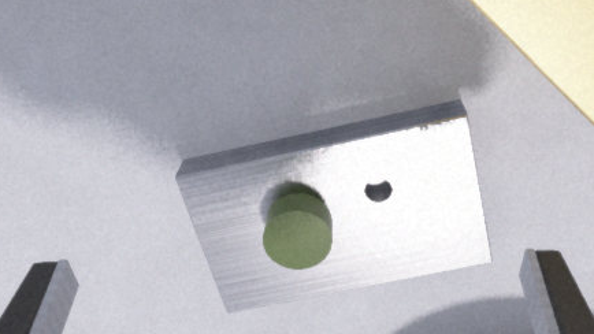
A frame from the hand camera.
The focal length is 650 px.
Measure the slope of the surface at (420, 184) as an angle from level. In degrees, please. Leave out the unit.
0
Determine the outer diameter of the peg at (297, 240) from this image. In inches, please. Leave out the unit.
0.7
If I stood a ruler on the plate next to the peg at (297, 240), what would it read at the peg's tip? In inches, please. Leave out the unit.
0.3
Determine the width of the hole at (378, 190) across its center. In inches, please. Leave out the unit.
0.3
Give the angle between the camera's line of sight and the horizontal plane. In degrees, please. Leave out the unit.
62
